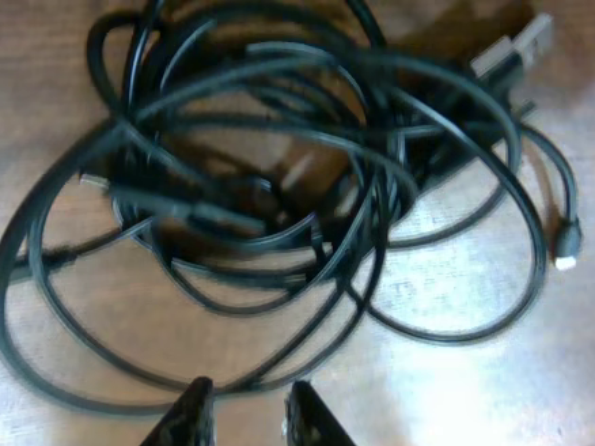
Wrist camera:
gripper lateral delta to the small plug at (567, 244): 126 millimetres right
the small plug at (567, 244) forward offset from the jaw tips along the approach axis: 92 millimetres
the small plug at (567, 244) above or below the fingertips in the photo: above
